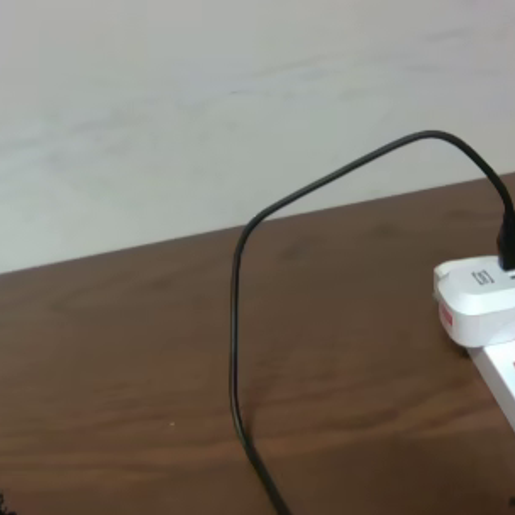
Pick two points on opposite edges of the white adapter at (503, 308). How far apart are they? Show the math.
Physical span ≈ 5.2 cm
Edges: (493, 256), (509, 339)
Span in the image = sqrt((509 - 493)^2 + (339 - 256)^2) = 85 px
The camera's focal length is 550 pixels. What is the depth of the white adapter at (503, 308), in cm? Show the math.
Depth = focal length * physical span / span in the image = 550 * 5.2 / 85 = 33.6 cm
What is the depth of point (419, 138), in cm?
54.0
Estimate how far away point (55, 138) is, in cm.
57.5
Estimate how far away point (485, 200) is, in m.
0.533
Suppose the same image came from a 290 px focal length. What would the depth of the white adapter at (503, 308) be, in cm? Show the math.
Depth = focal length * physical span / span in the image = 290 * 5.2 / 85 = 17.7 cm
